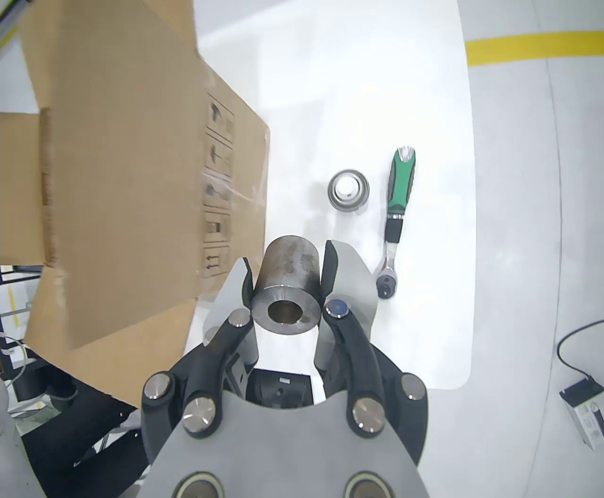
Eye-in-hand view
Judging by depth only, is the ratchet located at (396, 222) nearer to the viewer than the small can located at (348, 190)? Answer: nope
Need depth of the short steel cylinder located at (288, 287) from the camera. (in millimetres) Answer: about 104 millimetres
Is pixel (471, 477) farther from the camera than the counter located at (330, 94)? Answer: yep
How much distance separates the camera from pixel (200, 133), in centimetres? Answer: about 21.1 centimetres
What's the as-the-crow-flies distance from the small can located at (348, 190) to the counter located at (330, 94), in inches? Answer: about 7.7 inches
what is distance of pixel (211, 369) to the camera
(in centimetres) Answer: about 7.0 centimetres
